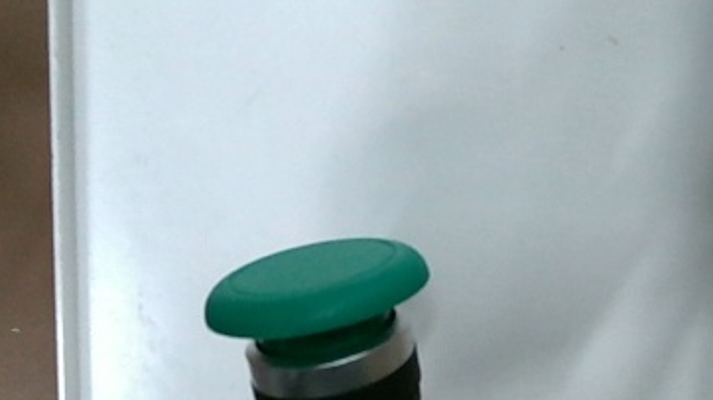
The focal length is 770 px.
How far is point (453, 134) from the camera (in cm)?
18.8
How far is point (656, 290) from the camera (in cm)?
19.6
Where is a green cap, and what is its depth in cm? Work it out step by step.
Pixel: (320, 300)
Endpoints: (214, 328), (428, 275)
Apparent span = √((428 − 214)² + (328 − 275)²) = 220 px
Real span ≈ 3.9 cm
Depth = focal length × real span ÷ apparent span = 770 × 3.9 ÷ 220 = 13.7 cm
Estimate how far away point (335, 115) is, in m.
0.19
